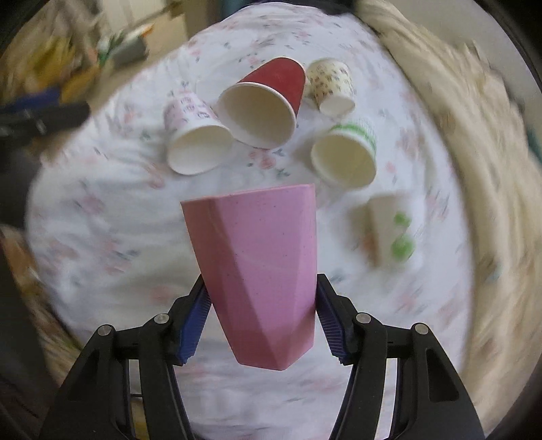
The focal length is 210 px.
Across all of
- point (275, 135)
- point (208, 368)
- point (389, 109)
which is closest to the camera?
point (208, 368)

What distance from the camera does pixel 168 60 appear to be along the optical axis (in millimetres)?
241

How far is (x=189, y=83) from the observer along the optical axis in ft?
0.828

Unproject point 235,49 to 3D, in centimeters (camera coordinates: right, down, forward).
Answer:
(-4.9, -31.9, 27.7)

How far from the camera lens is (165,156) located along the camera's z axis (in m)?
0.218

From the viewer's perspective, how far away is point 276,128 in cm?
20.4

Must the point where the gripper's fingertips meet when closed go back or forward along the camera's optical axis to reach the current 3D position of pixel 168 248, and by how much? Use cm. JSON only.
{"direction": "forward", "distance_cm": 6.7}

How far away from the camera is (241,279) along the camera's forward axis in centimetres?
7.7

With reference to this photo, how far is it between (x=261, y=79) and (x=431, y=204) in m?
0.283

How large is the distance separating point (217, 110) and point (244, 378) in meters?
0.277

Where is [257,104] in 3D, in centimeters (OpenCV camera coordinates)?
(-0.4, -12.0, 18.2)

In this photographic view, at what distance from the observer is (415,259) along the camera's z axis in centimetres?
16.9

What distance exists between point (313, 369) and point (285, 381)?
3.2 centimetres

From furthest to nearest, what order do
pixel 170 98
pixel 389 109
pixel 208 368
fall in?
1. pixel 389 109
2. pixel 170 98
3. pixel 208 368

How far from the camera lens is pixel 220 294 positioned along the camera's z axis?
8.4cm

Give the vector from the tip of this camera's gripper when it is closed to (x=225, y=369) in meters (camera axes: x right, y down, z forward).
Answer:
(-0.037, 0.105, 0.037)

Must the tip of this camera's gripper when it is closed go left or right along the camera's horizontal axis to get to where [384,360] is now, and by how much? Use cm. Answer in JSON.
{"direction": "right", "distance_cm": 3.8}

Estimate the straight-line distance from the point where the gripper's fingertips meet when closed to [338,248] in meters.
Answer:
0.117

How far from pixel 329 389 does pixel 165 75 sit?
0.478 m

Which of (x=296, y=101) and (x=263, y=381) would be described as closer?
(x=263, y=381)

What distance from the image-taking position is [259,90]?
0.163m

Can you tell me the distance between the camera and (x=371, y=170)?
0.607ft

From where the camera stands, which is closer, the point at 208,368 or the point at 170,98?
the point at 208,368

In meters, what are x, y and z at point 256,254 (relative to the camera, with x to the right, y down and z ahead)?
(-0.002, 0.011, 0.075)

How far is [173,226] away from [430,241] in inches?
12.77

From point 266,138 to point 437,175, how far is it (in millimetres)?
282
